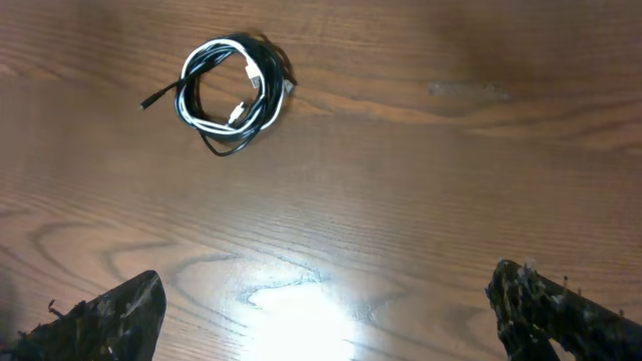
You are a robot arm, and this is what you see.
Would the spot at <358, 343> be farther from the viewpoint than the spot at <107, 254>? no
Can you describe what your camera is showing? A bundle of coiled black and white cables lies on a brown wood-grain surface, with two dark gripper fingers visible at the lower corners.
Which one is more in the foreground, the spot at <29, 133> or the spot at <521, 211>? spot at <521, 211>
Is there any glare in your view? Yes, a bright reflection at the bottom.
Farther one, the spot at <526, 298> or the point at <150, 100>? point at <150, 100>
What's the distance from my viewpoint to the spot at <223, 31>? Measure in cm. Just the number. 39.8
